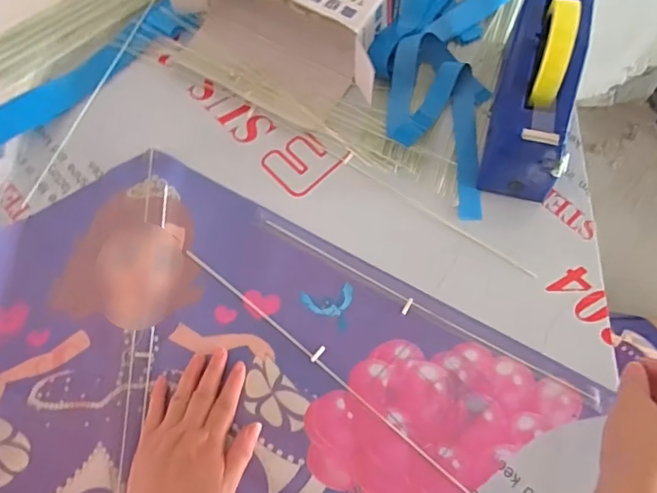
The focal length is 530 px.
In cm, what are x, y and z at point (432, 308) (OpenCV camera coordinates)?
(10.2, 6.2, 52.1)

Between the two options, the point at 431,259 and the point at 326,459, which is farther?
the point at 431,259

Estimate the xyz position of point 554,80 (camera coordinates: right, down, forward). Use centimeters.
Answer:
(20.9, -15.3, 50.7)

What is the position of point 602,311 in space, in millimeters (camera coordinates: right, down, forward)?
(263, 64, 512)

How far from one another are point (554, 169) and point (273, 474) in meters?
0.383

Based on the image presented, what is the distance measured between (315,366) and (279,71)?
0.346m

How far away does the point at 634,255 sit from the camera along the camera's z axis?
1.042 metres

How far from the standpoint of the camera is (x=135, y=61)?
25.47 inches

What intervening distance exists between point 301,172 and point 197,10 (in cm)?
25.3

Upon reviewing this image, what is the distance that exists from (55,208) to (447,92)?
0.456m

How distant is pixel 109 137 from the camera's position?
0.611 metres

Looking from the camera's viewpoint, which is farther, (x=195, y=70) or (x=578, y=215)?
(x=195, y=70)

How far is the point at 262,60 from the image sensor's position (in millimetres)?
631

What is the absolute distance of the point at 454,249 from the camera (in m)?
0.550

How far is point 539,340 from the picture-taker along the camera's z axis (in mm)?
504

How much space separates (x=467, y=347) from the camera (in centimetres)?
50.5

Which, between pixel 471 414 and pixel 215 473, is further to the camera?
pixel 471 414

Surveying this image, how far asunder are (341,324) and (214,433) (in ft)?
0.517

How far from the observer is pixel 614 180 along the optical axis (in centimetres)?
107.6

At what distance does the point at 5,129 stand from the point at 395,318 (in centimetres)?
48.1

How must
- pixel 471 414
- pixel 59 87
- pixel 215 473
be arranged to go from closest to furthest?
pixel 215 473 → pixel 471 414 → pixel 59 87

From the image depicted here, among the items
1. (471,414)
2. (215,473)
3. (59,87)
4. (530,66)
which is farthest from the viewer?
(59,87)

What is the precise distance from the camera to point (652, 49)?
999 mm
